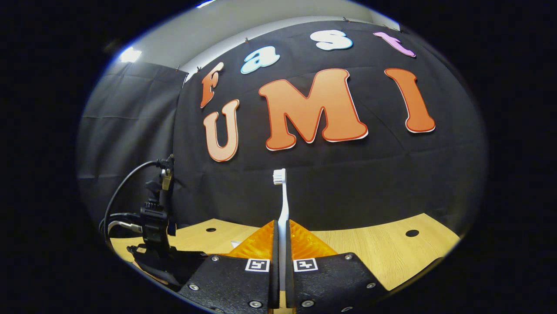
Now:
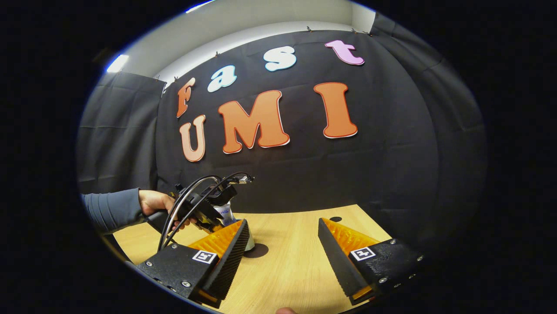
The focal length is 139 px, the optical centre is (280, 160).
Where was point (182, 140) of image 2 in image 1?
[207, 134]
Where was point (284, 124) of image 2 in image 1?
[359, 111]
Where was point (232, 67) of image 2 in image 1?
[271, 47]
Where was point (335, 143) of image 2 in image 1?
[417, 139]
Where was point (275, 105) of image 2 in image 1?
[344, 85]
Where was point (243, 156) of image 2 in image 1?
[296, 154]
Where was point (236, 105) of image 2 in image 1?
[286, 84]
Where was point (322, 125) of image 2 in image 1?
[403, 116]
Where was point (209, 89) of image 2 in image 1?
[244, 71]
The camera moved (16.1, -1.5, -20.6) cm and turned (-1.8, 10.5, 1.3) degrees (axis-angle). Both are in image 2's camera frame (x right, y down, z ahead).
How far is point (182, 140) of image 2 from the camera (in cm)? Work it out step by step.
In image 1: (207, 134)
Lens distortion: too large to triangulate
Depth by eye ≈ 81.5 cm
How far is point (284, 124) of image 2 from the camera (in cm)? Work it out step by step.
In image 1: (359, 111)
Lens distortion: too large to triangulate
Depth by eye ≈ 61.5 cm
